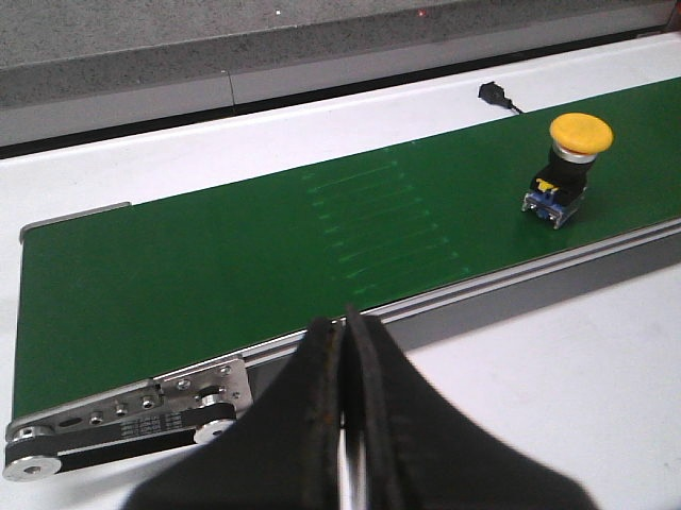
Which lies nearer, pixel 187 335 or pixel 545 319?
pixel 187 335

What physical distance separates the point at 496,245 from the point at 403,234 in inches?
2.55

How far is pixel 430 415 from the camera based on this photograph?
7.6 cm

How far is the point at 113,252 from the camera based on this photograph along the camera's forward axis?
1.205ft

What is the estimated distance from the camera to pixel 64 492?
1.071ft

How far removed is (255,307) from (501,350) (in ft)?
0.61

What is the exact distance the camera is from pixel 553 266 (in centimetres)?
36.9

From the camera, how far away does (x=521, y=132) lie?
45.0cm

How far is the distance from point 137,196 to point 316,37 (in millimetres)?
241

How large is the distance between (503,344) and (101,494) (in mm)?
289

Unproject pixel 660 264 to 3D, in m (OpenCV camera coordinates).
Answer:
(0.265, 0.027, 0.437)

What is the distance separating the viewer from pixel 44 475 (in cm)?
28.6

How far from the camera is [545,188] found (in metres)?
0.36

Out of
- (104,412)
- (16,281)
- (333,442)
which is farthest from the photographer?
(16,281)

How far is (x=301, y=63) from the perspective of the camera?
0.56 meters

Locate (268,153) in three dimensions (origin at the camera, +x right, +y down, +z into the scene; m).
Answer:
(-0.075, -0.081, 0.542)

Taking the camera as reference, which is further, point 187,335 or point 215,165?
point 215,165

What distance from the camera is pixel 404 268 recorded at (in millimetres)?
356

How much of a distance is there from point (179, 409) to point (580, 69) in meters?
0.59

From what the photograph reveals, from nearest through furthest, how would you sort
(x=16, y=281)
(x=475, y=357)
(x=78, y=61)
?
1. (x=475, y=357)
2. (x=16, y=281)
3. (x=78, y=61)

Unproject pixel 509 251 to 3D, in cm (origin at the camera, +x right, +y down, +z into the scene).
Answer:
(11.7, 1.4, 36.3)

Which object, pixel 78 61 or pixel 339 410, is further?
pixel 78 61

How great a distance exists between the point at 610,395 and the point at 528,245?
11.8 centimetres
